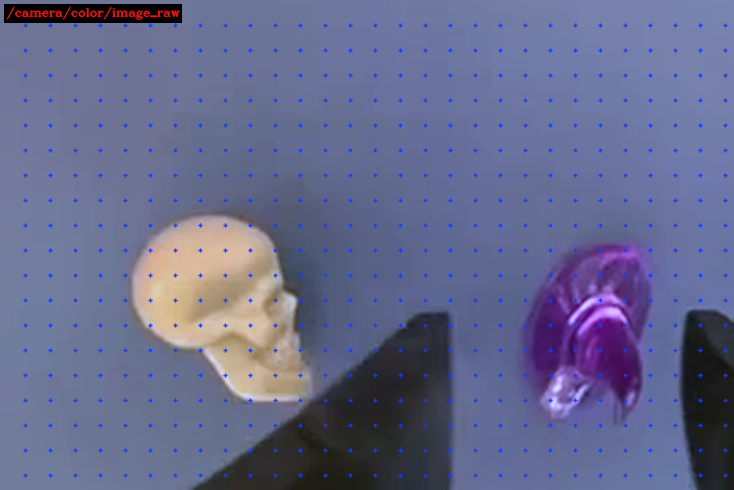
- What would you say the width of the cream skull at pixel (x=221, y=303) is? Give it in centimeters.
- 1.7 centimeters
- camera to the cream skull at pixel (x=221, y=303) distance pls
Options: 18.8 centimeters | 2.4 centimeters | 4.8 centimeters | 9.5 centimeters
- 9.5 centimeters
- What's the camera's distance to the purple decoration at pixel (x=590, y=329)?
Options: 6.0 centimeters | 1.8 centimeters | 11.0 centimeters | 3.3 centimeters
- 11.0 centimeters
